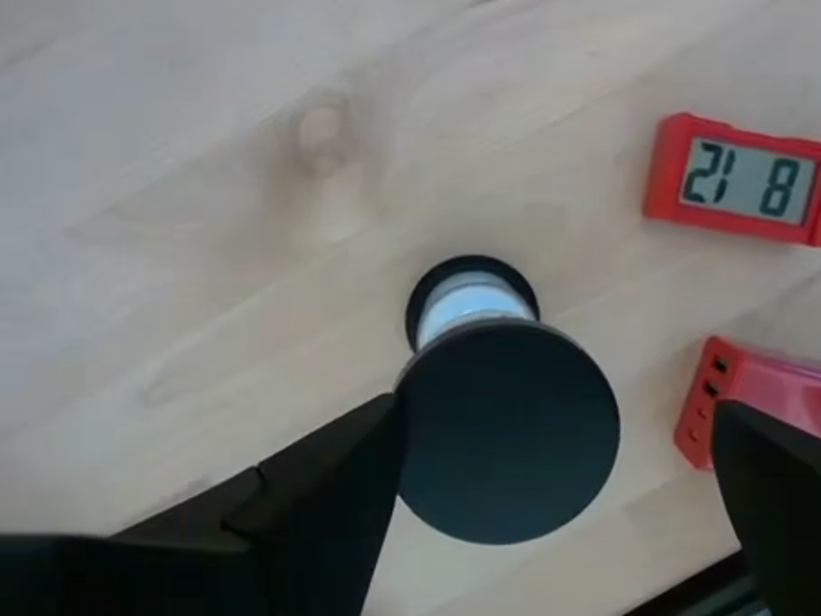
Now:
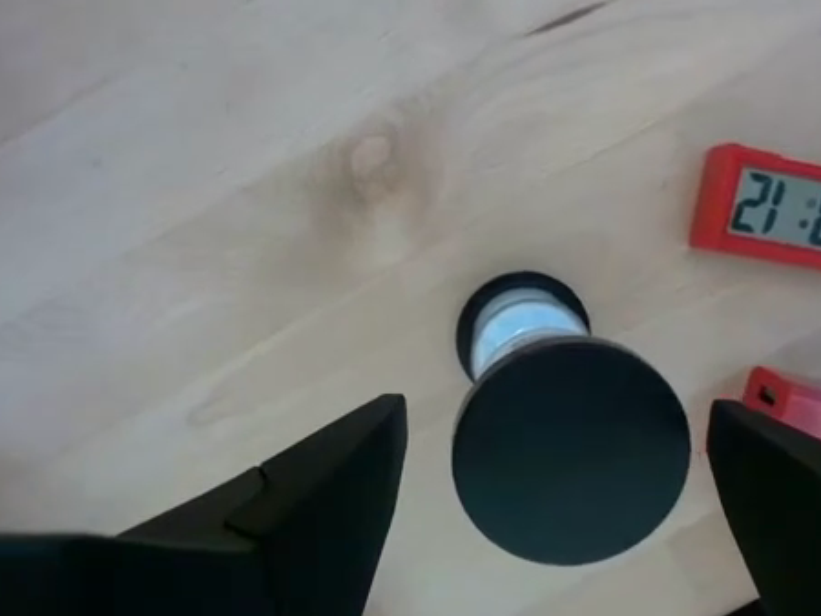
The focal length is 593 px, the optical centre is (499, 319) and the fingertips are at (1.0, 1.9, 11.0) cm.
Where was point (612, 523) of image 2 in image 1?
[547, 501]
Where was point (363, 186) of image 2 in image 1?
[313, 160]
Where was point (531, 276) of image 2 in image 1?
[480, 259]
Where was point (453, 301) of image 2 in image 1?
[405, 279]
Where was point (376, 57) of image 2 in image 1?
[324, 24]
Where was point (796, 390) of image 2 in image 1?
[748, 359]
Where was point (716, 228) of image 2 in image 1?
[668, 198]
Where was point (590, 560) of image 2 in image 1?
[525, 538]
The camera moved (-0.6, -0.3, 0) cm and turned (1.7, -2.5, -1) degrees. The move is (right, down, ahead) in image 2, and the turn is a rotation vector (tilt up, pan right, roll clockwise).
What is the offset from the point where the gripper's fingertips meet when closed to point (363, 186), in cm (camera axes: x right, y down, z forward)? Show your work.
In image 1: (313, 160)
Lens distortion: small
Corrected for the turn = (313, 160) rotated by (-1.7, 2.5, 1) degrees = (345, 178)
Disparity in x = 345 - 363 = -18 px
Pixels from centre = 345 - 499 = -154 px
Depth = (focal length * move right - pixels from centre * move ahead) / disparity = (593 * (-0.6) - (-154) * 0) / (-18) = (-355.8 - 0) / (-18) = -355.8 / (-18) = 19.8 cm
Right of the camera = (x - centre x) * depth / focal length = (363 - 499) * 19.8 / 593 = -4.5 cm
Down from the camera = (y - centre y) * depth / focal length = (186 - 319) * 19.8 / 593 = -4.4 cm
Offset = (right, down, depth) - fingertips = (-4.5, -4.4, 19.8) - (1.0, 1.9, 11.0) = (-5.5, -6.3, 8.8) cm
Between the fingers? no
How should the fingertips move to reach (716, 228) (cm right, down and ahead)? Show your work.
In image 1: (668, 198)
Lens distortion: small
Corrected for the turn = (668, 198) rotated by (-1.7, 2.5, 1) degrees = (697, 218)
Disparity in x = 697 - 716 = -19 px
Pixels from centre = 697 - 499 = 198 px
Depth = (focal length * move right - pixels from centre * move ahead) / disparity = (593 * (-0.6) - 198 * 0) / (-19) = (-355.8 - 0) / (-19) = -355.8 / (-19) = 18.7 cm
Right of the camera = (x - centre x) * depth / focal length = (716 - 499) * 18.7 / 593 = 6.8 cm
Down from the camera = (y - centre y) * depth / focal length = (228 - 319) * 18.7 / 593 = -2.9 cm
Offset = (right, down, depth) - fingertips = (6.8, -2.9, 18.7) - (1.0, 1.9, 11.0) = (5.8, -4.8, 7.7) cm
Between the fingers? no
